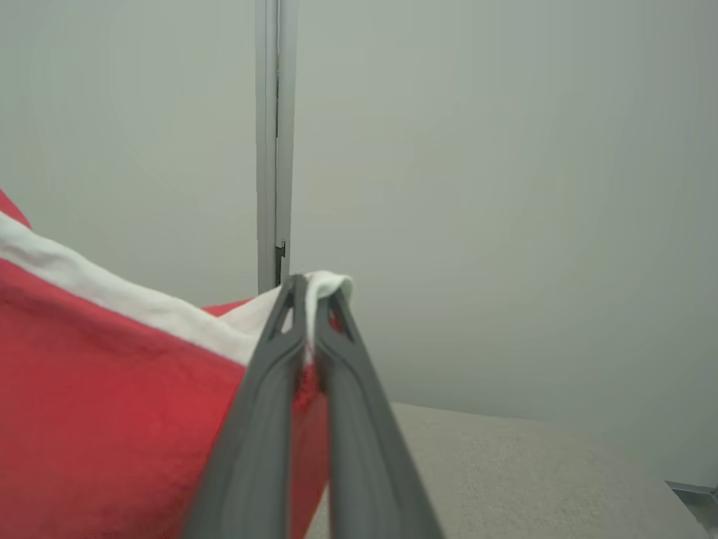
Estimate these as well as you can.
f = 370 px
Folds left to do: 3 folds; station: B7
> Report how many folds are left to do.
3 folds
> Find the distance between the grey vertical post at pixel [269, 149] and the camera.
649 millimetres, roughly.
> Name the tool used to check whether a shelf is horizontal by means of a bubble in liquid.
A spirit level
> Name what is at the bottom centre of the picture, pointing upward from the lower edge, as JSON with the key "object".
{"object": "gripper jaws"}
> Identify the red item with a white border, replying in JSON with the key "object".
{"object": "cloth"}
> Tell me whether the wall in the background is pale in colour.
Yes, the wall in the background is pale.
